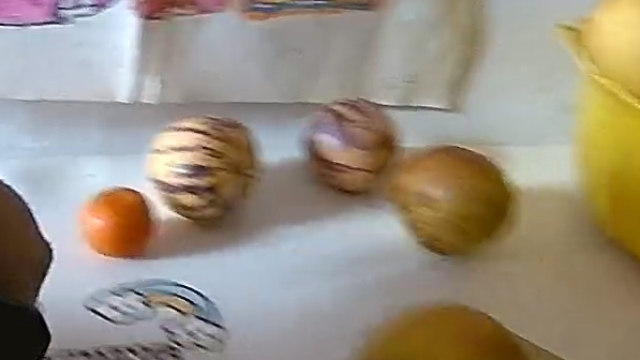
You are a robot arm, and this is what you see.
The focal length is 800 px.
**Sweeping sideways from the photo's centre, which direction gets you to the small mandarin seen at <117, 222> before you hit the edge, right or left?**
left

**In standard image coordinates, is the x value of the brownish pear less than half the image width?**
no

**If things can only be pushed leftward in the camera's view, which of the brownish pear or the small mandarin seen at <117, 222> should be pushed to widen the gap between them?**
the small mandarin

